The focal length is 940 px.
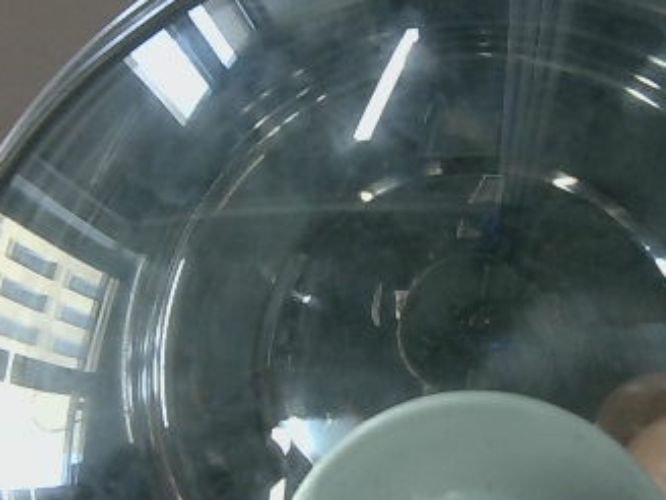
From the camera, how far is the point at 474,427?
0.152 m

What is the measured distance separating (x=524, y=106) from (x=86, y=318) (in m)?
0.123

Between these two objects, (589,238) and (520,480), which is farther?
(589,238)

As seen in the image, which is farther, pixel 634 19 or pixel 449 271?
pixel 449 271

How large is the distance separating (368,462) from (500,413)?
0.075ft

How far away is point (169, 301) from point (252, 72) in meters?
0.065

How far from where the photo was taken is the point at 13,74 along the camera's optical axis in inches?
13.09

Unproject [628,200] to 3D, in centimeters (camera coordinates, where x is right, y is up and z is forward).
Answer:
(8.4, 1.4, 26.1)

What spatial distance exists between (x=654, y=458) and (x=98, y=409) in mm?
146

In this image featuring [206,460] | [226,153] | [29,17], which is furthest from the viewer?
[29,17]

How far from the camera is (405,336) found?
0.917ft

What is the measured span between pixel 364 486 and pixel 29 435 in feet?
0.321

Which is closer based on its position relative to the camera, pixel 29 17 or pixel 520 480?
pixel 520 480

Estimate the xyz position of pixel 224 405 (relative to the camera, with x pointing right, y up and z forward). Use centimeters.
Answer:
(-3.0, -4.3, 26.5)

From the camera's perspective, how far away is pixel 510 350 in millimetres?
278

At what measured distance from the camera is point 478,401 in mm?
155

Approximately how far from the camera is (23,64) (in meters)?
0.331

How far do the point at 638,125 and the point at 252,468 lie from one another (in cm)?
14.4

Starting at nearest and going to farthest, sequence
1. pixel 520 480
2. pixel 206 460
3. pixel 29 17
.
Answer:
pixel 520 480
pixel 206 460
pixel 29 17

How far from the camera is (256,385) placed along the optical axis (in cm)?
27.3

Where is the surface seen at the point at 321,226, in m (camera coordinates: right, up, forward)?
(-0.003, 0.007, 0.268)

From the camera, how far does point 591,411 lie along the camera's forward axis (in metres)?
0.276

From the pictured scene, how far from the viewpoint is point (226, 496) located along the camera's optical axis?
26.3 centimetres
